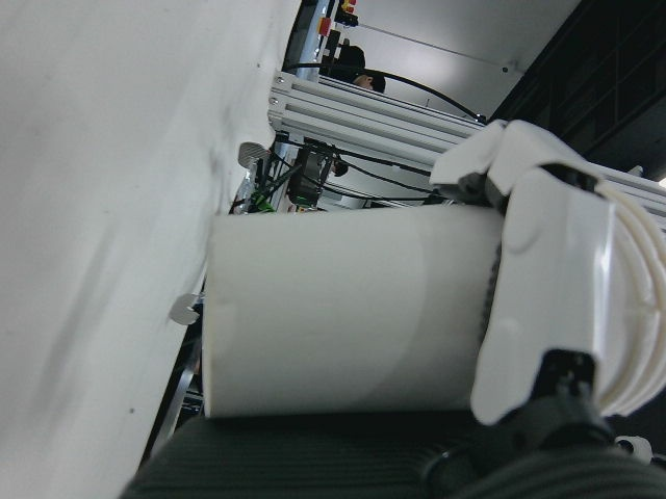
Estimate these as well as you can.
how far is it the spot at pixel column 82, row 269 to the spot at pixel column 437, row 395 -> Taking depth into account, the spot at pixel column 82, row 269 and the spot at pixel column 437, row 395 are 17.5 cm apart.
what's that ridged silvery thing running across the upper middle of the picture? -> it's a metal frame rail.
What's the camera's distance to the white cup seen at column 343, row 312? -> The depth of the white cup seen at column 343, row 312 is 10.1 cm.
Out of the spot at pixel column 406, row 412 and the spot at pixel column 82, row 269, which one is the farther away? -> Of the spot at pixel column 406, row 412 and the spot at pixel column 82, row 269, the more distant from the viewpoint is the spot at pixel column 82, row 269.
Estimate the camera's range to the spot at pixel column 632, row 477. -> The spot at pixel column 632, row 477 appears at a camera distance of 6.4 cm.
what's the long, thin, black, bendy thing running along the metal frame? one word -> cable
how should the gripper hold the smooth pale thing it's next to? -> grip it gently and evenly so it doesn't get squashed or slip out.
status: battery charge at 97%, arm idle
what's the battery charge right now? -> the battery charge is at 97%.
